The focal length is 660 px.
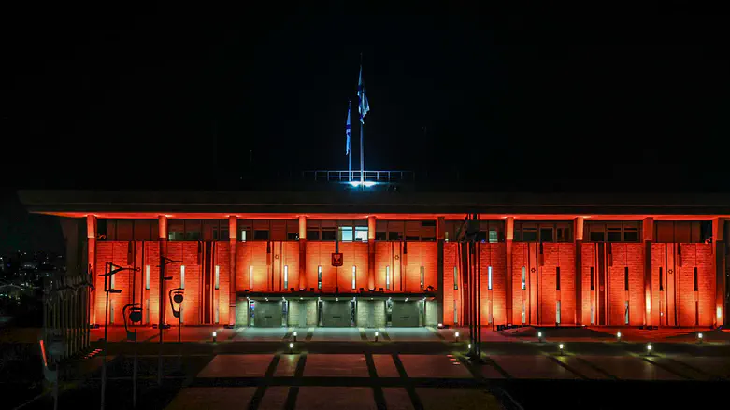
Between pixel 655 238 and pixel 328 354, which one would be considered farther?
pixel 655 238

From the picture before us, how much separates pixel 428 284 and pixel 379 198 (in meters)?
8.31

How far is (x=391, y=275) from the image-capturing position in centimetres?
5038

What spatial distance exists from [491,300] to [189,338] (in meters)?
22.3

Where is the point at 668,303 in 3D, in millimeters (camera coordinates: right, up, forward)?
(23238, -7508, 50312)

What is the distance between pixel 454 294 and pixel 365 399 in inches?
988

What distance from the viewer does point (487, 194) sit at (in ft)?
154

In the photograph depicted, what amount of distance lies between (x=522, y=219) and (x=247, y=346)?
23.5 meters

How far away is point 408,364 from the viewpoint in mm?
33156

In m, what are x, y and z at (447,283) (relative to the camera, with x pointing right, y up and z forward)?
(6.25, -5.97, 50.00)

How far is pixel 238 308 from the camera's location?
48.3 m

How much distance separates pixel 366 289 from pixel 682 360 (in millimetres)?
22722

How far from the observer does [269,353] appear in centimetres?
3638

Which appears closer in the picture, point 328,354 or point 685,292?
point 328,354

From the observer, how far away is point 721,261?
4972cm

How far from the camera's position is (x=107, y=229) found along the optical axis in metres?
50.8

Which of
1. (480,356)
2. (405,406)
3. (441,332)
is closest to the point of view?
(405,406)

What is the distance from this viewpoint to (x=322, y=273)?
50.3 metres

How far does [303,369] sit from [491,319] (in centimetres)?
2187

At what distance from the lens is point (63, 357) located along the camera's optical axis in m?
29.1

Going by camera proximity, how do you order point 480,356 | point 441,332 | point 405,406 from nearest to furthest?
1. point 405,406
2. point 480,356
3. point 441,332

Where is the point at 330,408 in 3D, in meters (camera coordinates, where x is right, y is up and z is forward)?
(-1.27, -7.48, 24.16)

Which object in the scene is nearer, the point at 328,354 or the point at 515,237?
the point at 328,354
